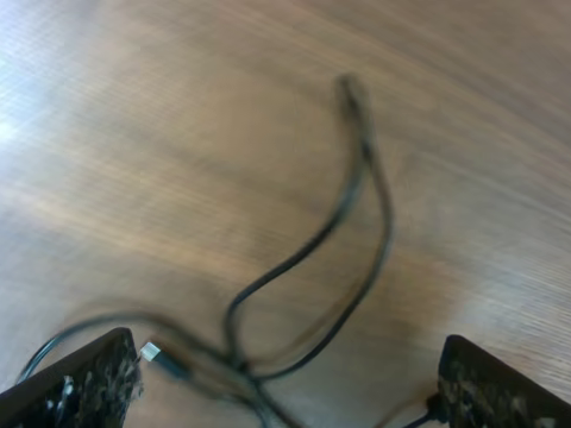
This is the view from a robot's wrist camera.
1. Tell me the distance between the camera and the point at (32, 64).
The camera is 15.6 cm from the point at (32, 64).
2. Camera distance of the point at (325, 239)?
The camera is 20.3 cm from the point at (325, 239).
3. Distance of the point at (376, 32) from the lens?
Roughly 20.1 cm from the viewpoint.
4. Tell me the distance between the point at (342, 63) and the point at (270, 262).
~10.8 cm
